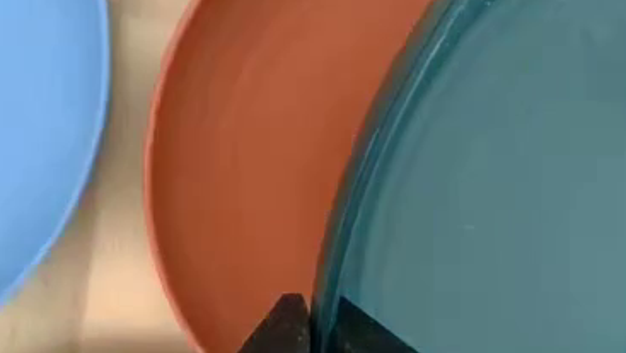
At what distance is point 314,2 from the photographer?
0.181 metres

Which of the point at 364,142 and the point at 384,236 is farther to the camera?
the point at 384,236

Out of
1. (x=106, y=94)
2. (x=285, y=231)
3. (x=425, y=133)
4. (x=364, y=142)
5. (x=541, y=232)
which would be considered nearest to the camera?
(x=364, y=142)

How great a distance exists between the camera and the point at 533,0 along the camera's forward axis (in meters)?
0.111

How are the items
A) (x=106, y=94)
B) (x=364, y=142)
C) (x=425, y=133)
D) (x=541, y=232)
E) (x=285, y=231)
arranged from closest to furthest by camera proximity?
(x=364, y=142)
(x=425, y=133)
(x=541, y=232)
(x=106, y=94)
(x=285, y=231)

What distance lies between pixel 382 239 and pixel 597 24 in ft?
0.203

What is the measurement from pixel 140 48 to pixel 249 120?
0.041m

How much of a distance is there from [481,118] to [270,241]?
0.298 ft

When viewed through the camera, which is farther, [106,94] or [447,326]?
[106,94]

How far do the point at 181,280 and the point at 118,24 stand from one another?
8.2 cm

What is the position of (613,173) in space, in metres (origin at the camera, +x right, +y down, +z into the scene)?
(0.070, 0.000, 0.137)

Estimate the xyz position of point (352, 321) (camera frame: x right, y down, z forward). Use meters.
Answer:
(0.006, 0.024, 0.090)

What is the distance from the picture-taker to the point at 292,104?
18.3cm

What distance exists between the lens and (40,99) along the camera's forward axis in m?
0.165

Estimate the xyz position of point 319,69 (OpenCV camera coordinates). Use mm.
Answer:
(2, -35, 184)

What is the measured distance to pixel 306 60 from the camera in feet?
0.597

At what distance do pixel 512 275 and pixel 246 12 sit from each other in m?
0.107

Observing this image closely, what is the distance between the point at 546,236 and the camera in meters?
0.134

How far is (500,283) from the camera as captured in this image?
0.432ft

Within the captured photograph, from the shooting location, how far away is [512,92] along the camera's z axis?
0.387 feet

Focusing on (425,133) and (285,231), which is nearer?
(425,133)

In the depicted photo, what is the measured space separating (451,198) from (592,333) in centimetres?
6.4

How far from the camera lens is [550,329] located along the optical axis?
14.2cm
